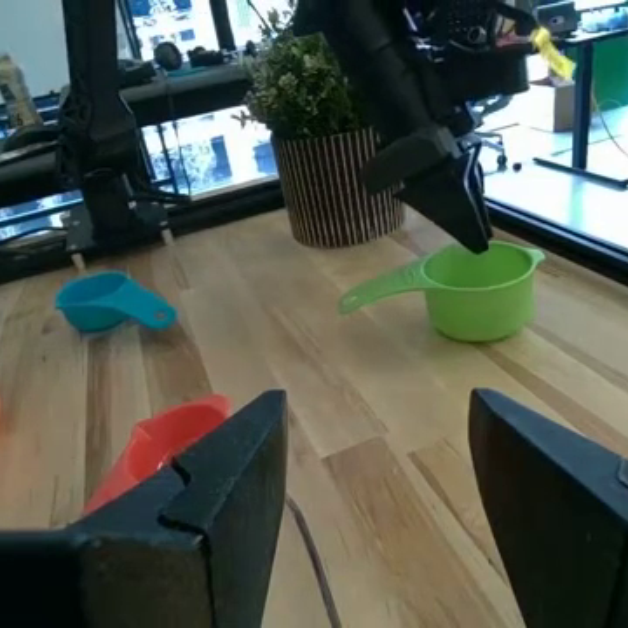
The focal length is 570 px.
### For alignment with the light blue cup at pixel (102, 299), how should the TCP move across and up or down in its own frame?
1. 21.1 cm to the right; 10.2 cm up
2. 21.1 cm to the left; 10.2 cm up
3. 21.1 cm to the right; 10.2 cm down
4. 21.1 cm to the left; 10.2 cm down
4

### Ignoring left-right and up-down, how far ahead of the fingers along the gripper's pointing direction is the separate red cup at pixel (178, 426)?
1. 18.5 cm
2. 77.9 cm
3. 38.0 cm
1

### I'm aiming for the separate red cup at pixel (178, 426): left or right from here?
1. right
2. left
2

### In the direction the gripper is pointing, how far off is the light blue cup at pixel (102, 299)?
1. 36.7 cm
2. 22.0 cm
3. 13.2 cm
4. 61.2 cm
1

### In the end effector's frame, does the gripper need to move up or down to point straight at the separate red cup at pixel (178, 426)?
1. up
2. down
2

